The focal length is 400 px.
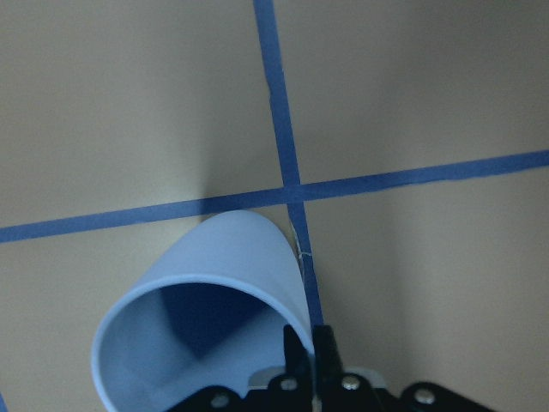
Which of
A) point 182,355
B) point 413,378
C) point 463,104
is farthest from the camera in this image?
point 413,378

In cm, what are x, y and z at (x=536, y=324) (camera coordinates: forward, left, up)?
(23.8, -15.6, -7.0)

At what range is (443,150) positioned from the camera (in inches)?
8.46

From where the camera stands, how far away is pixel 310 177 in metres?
0.225

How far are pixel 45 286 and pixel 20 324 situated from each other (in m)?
0.037

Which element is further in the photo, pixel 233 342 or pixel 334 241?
pixel 334 241

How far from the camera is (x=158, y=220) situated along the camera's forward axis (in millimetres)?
240

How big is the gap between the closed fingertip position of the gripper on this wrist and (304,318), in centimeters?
1.9

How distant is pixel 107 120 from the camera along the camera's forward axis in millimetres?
225

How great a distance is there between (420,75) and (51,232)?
0.234m

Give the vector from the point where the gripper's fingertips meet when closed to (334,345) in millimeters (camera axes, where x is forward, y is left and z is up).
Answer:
(-21, -8, 9)

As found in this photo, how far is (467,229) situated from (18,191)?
26.7 cm

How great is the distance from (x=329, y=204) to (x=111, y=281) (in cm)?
14.7

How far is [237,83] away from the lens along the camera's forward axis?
214 mm

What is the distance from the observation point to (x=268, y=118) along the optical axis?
21.8 centimetres

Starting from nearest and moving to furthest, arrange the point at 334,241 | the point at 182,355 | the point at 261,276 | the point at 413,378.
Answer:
the point at 261,276, the point at 182,355, the point at 334,241, the point at 413,378

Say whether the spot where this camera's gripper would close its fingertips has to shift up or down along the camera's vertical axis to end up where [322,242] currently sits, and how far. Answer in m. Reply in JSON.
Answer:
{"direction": "up", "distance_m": 0.037}

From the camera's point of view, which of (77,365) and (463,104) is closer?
(463,104)

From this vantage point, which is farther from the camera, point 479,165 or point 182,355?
point 479,165

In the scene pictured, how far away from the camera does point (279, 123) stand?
0.715ft

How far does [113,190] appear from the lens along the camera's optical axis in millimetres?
237

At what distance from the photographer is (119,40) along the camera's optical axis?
213 mm

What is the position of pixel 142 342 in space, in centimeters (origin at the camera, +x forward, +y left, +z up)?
(17.0, 5.7, -5.7)

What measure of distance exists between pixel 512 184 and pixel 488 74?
0.061 metres

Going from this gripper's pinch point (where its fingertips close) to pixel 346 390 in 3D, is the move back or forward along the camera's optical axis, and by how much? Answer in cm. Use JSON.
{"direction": "back", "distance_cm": 5.1}

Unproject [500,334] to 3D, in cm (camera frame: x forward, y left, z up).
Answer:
(24.2, -13.6, -7.7)

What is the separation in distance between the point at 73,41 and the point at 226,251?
0.148 meters
